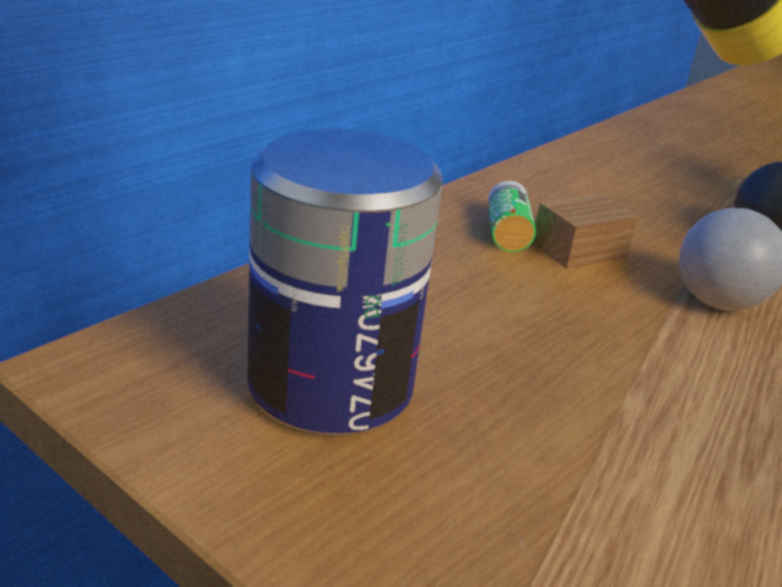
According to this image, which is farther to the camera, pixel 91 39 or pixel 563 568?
pixel 91 39

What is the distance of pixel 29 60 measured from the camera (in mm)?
454

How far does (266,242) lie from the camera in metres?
0.316

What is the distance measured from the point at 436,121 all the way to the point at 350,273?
488mm

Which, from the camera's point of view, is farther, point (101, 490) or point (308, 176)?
point (101, 490)

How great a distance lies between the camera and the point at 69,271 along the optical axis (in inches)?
20.81

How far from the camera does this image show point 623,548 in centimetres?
31.4

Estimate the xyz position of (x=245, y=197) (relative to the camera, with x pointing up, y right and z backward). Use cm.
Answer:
(7.1, -10.7, -62.1)

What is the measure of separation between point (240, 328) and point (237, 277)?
50mm

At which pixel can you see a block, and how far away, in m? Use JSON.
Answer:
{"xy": [584, 230], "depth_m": 0.494}

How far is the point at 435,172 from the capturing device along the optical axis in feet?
1.065

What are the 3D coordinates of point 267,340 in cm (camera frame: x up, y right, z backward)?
(-1.9, -4.9, -33.7)

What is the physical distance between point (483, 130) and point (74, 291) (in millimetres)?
450

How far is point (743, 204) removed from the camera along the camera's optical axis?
21.23 inches

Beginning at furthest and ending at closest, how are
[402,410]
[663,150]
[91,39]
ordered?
[663,150]
[91,39]
[402,410]

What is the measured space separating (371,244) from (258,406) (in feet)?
0.321

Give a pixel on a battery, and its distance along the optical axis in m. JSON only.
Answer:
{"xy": [510, 216], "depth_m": 0.503}

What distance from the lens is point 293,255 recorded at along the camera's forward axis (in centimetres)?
31.0

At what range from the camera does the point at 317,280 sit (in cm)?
31.1
